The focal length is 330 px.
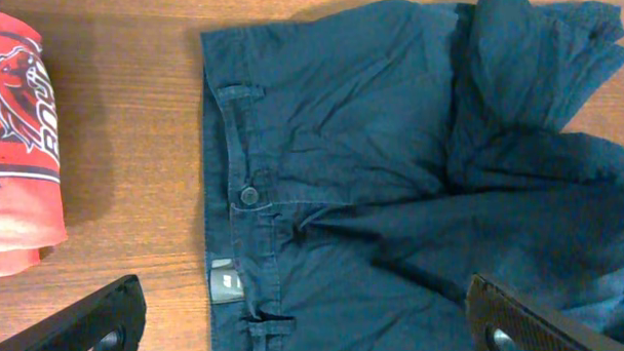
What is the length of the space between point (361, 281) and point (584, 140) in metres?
0.262

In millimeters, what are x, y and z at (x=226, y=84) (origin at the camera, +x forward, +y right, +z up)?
(318, -82, 87)

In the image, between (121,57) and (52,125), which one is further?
(121,57)

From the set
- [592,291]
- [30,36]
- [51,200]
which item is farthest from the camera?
[592,291]

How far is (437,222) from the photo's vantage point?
0.319 m

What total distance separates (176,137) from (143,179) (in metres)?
0.050

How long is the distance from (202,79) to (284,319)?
244 millimetres

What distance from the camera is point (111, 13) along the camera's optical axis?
33.9cm

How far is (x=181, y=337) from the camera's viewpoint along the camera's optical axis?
0.286 m

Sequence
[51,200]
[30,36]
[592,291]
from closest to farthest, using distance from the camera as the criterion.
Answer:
[51,200] → [30,36] → [592,291]

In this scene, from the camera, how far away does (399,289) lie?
307mm

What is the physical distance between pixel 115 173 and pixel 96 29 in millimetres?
154

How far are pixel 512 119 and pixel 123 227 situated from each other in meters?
0.388

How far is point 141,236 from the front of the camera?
299 millimetres

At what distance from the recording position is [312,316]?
0.968 feet

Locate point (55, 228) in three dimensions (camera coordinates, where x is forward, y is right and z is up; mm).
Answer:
(258, -202, -42)

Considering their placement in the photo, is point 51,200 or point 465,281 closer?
point 51,200

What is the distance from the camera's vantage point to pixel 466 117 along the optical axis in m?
0.337

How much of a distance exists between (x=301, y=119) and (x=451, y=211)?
0.555ft

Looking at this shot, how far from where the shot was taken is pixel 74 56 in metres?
0.325

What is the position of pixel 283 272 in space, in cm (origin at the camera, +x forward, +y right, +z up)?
(29.9, -2.5, -8.7)

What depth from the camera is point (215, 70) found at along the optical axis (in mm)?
317

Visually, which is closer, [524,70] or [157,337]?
[157,337]
